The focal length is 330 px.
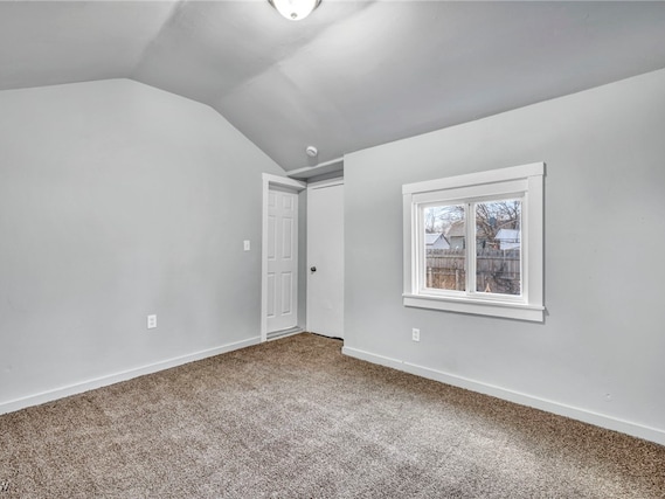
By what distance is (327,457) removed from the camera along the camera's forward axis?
5.76 feet

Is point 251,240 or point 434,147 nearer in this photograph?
point 434,147

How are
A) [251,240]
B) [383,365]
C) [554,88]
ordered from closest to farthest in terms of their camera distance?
1. [554,88]
2. [383,365]
3. [251,240]

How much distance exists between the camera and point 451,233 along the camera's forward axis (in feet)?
9.43

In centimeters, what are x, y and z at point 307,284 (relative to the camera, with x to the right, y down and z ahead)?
(-33, 46, 433)

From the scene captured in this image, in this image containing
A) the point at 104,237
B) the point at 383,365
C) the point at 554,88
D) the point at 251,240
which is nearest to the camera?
the point at 554,88

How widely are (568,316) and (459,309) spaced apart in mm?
697

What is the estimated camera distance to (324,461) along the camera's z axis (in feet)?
5.66

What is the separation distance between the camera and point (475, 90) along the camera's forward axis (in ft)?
7.74

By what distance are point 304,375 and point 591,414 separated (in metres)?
2.02

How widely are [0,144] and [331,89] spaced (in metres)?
2.37

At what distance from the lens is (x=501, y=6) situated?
70.6 inches

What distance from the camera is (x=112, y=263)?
2633 mm

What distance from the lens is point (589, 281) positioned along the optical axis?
7.07ft

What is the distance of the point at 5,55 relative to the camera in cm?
178

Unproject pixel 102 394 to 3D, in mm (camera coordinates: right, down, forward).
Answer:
(-1757, 1103, 2419)

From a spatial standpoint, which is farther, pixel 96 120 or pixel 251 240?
pixel 251 240

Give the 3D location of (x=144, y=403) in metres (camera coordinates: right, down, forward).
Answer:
(-1.36, 1.11, 2.30)

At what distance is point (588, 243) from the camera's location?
7.08 ft

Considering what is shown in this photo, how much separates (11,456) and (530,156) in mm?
3636

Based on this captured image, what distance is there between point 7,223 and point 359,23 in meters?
2.68

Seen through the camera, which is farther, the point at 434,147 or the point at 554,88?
the point at 434,147

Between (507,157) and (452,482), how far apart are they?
6.93 ft
